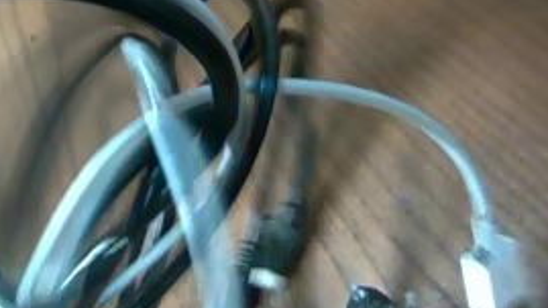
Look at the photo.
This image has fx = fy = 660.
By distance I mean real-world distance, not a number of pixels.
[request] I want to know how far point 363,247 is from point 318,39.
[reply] 7.4 cm
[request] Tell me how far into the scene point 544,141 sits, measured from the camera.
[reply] 17.9 cm
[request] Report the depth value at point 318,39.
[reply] 23.6 cm
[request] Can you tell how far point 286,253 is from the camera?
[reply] 22.2 cm
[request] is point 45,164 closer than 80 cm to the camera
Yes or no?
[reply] yes
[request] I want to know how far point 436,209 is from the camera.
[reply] 19.4 cm
